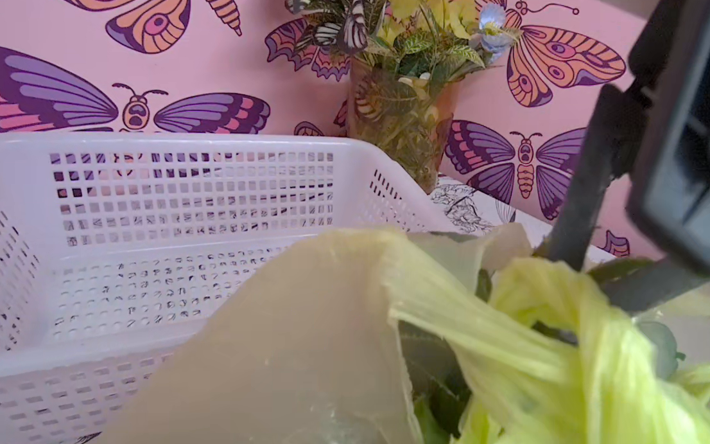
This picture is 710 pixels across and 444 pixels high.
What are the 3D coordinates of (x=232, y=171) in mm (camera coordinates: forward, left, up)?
(477, 119, 46)

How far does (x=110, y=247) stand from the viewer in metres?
0.460

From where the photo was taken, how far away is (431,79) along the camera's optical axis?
0.550 m

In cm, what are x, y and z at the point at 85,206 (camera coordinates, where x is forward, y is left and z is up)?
(44.4, 23.5, 1.0)

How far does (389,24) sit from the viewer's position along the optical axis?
55.1 cm

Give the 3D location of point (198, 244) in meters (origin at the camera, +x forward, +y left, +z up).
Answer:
(0.487, 0.156, -0.024)

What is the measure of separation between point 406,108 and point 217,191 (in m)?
0.258

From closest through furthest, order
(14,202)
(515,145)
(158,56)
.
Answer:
1. (14,202)
2. (158,56)
3. (515,145)

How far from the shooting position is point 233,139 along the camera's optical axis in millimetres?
473

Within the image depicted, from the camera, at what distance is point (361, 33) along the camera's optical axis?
18.13 inches

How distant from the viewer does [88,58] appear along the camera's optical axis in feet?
1.747

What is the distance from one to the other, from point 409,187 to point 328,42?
192 mm

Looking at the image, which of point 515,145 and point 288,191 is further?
point 515,145

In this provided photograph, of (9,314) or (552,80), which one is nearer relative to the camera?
(9,314)

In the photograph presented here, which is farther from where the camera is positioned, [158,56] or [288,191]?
[158,56]

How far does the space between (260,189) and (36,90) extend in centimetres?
23.1

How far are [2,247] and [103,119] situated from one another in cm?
21.8

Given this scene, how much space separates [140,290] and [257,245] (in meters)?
0.119

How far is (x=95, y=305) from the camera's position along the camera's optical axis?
409 millimetres

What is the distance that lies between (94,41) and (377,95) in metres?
0.302

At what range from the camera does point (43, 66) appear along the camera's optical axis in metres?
0.507

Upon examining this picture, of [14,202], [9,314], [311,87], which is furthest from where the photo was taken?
[311,87]

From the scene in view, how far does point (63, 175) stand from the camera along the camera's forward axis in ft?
1.412
